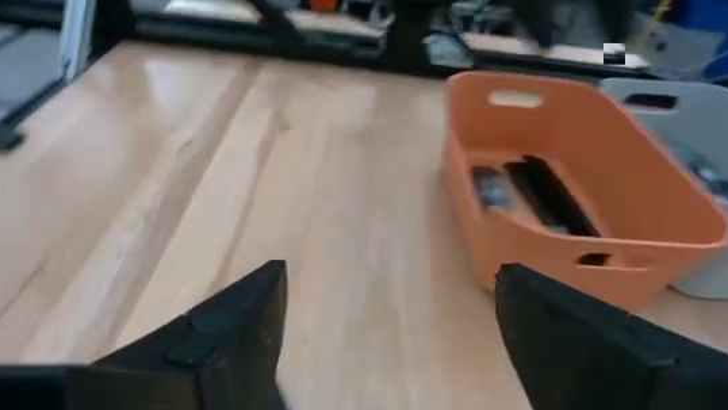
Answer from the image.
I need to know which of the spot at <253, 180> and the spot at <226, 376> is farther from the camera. the spot at <253, 180>
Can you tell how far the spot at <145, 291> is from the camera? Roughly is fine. around 0.26 meters
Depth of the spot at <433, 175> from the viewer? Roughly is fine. around 0.39 meters
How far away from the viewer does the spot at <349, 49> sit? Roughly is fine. around 0.53 meters
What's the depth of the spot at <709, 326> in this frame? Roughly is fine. around 0.30 meters
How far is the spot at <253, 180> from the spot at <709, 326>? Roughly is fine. around 0.34 meters
